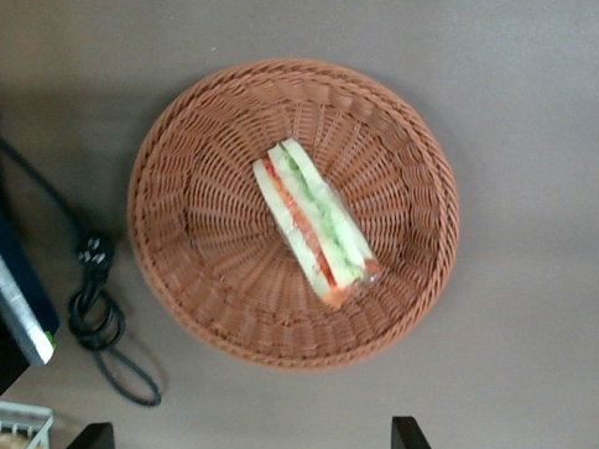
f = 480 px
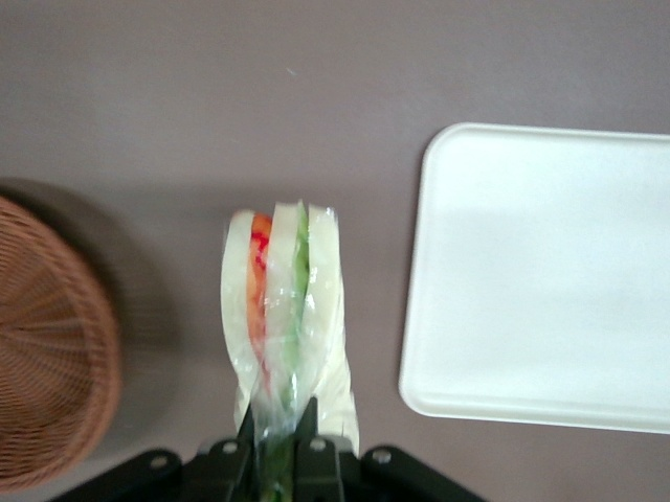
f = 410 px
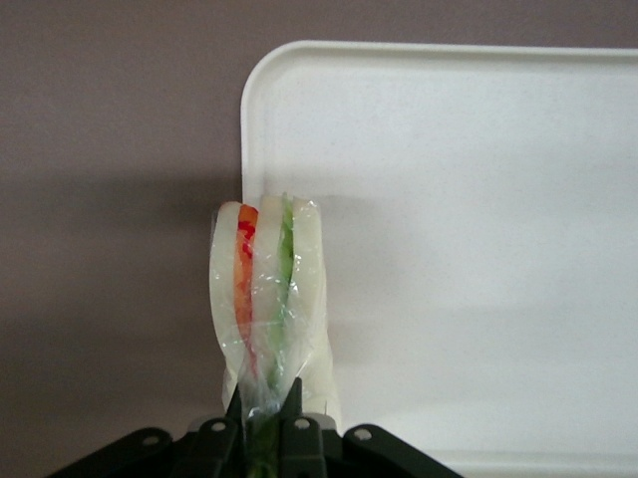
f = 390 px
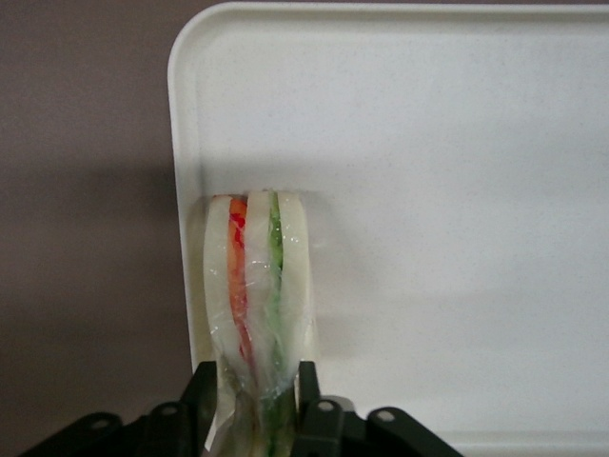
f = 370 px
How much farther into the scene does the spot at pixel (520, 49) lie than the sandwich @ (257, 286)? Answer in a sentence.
The spot at pixel (520, 49) is farther by 3.2 centimetres.

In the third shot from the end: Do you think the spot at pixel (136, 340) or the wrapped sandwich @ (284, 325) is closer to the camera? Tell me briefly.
Looks like the wrapped sandwich @ (284, 325).

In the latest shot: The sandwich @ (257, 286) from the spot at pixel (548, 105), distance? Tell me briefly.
Roughly 17.4 centimetres.

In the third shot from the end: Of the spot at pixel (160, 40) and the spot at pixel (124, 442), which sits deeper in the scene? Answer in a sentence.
That's the spot at pixel (124, 442).

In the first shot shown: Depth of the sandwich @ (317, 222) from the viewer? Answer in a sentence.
The depth is 37.9 centimetres.

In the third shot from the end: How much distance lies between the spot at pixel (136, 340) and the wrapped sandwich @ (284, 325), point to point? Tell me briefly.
Looks like 30.8 centimetres.

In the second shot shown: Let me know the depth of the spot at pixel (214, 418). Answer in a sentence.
It's roughly 40.6 centimetres from the lens.

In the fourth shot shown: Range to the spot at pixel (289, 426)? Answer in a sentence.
Its depth is about 13.6 centimetres.

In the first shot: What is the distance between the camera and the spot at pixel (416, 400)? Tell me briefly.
Somewhere near 54.3 centimetres.

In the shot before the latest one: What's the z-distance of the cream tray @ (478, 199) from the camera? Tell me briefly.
21.7 centimetres from the camera.

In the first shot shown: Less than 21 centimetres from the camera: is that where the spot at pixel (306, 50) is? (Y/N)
N.

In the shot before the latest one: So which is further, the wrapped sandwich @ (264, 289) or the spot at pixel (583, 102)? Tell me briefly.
The spot at pixel (583, 102), by depth.

